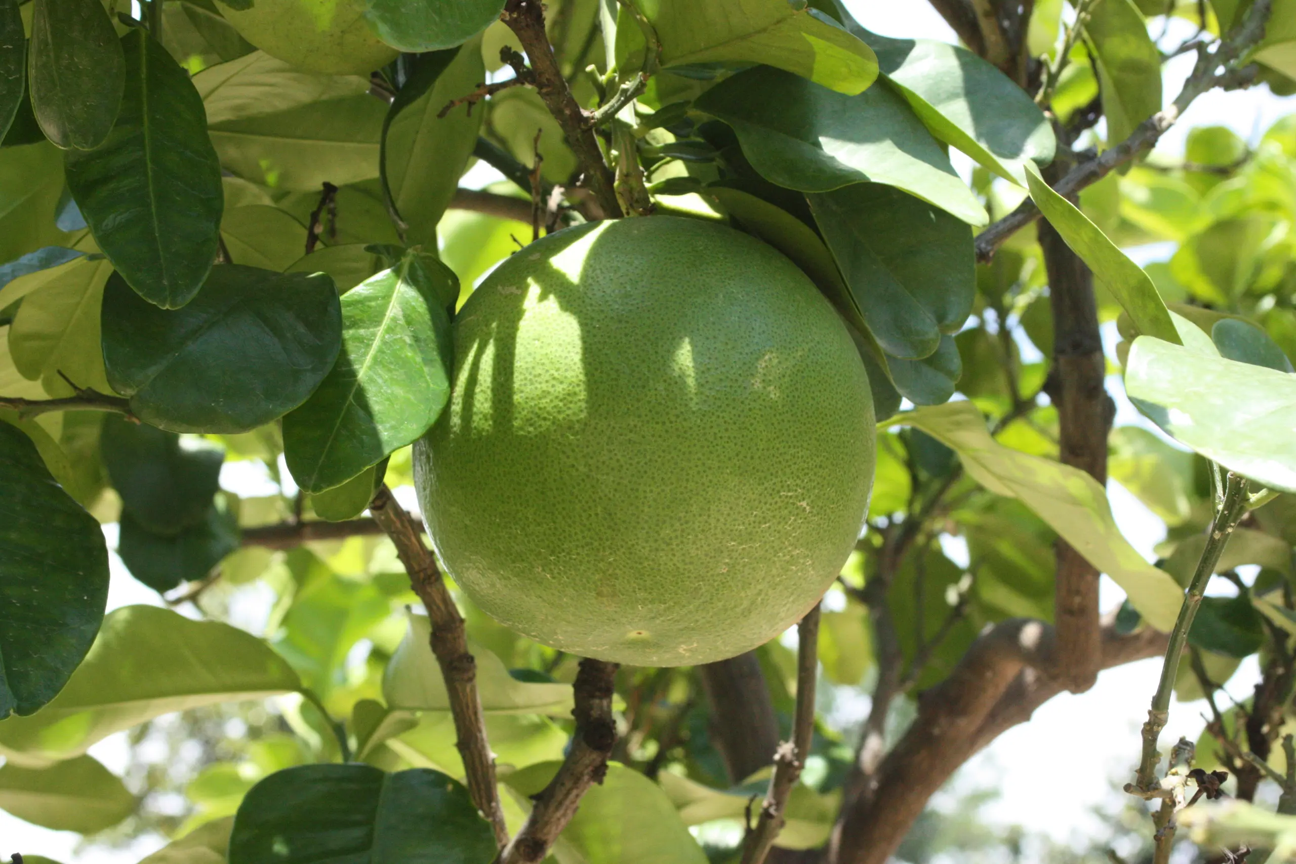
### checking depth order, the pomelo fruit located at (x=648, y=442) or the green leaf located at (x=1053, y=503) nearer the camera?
the pomelo fruit

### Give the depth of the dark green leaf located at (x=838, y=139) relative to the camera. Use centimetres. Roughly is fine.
approx. 54cm

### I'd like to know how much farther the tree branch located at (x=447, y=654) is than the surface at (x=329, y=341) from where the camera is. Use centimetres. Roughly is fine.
approx. 12cm

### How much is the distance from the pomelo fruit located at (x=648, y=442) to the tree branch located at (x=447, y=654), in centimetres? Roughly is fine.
approx. 17cm

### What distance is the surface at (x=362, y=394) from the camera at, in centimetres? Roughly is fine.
approx. 50cm

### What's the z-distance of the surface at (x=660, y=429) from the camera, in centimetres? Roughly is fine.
approx. 50cm

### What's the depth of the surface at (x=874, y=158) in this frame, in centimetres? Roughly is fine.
approx. 53cm

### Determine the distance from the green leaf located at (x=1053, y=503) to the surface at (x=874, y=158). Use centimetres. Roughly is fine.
approx. 19cm

